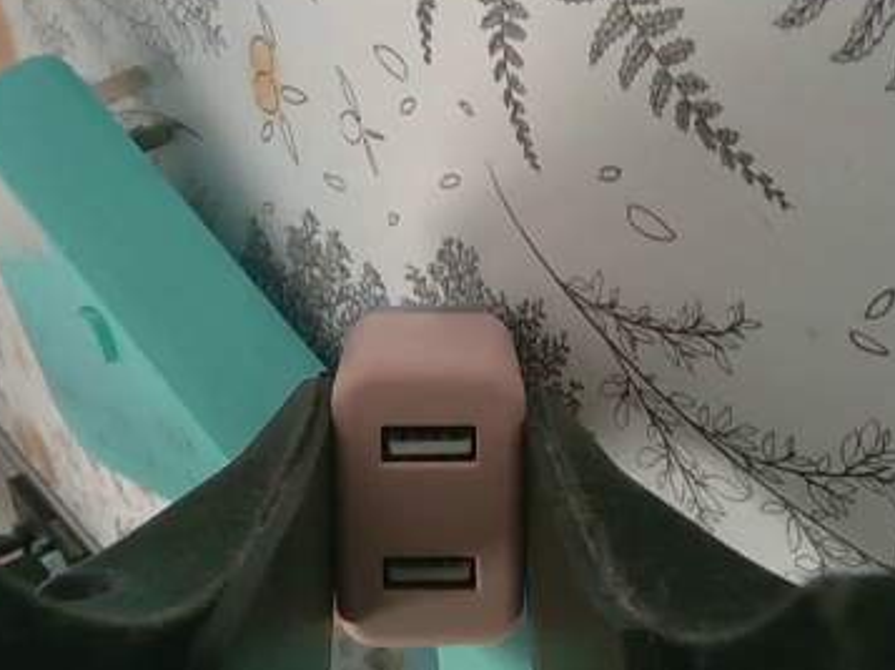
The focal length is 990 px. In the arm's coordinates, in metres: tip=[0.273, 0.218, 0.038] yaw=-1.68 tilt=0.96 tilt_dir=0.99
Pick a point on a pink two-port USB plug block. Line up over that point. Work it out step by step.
Pink two-port USB plug block: at (427, 525)
Where the gripper would land: (555, 356)
Error right in the image ≈ 0.017 m (as if seen from straight overhead; perspective puts the point's pixel left of the landing spot)
Error up in the image ≈ -0.002 m
Image right, in the arm's axes = (cos(yaw), sin(yaw)) = (cos(-1.68), sin(-1.68)) = (-0.109, -0.994)
Image up, in the arm's axes = (-sin(yaw), cos(yaw)) = (0.994, -0.109)
Move = error right × image right + error up × image up = 0.017 × (-0.109, -0.994) + (-0.002) × (0.994, -0.109) = (-0.004, -0.017) m
Target = tip + move = (0.273, 0.218) + (-0.004, -0.017) = (0.269, 0.201) m
Length of the move = √((-0.004)² + (-0.017)²) = 0.017 m
Already lined up (within 0.02 m)? 0.017 < 0.02, so yes
